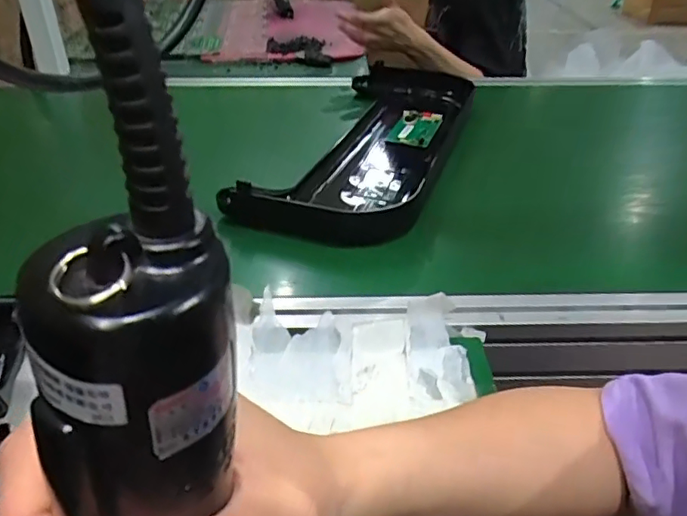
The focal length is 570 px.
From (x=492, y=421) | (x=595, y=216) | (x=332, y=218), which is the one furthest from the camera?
(x=595, y=216)

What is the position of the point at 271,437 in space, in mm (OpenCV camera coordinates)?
(-22, 56, 176)

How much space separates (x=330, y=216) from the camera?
55.7cm

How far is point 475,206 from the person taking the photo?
1069 mm

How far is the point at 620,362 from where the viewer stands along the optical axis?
49.7cm

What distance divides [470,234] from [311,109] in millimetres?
398

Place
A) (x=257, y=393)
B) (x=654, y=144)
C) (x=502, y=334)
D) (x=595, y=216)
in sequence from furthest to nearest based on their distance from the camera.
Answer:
1. (x=595, y=216)
2. (x=654, y=144)
3. (x=502, y=334)
4. (x=257, y=393)

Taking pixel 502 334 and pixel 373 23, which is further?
pixel 373 23

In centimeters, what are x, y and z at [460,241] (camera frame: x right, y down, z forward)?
(23.1, -3.2, 112.1)

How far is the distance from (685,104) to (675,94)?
0.023 m

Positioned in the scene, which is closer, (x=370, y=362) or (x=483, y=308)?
(x=370, y=362)

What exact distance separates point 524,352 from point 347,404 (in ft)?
0.602

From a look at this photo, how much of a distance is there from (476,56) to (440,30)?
0.338ft

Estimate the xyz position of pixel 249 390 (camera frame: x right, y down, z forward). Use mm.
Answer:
(-65, 91, 391)

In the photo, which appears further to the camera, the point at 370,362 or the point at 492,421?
the point at 370,362

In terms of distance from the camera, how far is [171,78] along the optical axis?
100.7 centimetres

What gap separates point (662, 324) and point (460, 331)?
0.558 feet

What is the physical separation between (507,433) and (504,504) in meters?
0.033

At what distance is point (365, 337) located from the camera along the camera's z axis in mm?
446

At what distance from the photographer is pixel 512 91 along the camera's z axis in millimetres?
956

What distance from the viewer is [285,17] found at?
133.0 centimetres

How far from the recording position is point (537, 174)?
39.62 inches

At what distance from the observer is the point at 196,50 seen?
1097 mm
